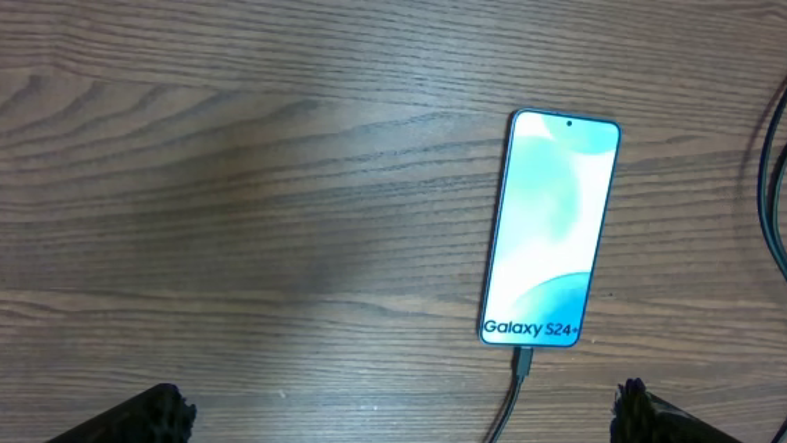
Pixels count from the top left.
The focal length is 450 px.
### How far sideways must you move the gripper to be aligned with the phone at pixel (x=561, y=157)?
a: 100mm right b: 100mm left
a: 100mm right

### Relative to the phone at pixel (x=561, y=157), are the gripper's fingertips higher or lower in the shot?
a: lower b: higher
a: lower

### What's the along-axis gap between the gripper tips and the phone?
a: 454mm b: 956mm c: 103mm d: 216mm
d: 216mm

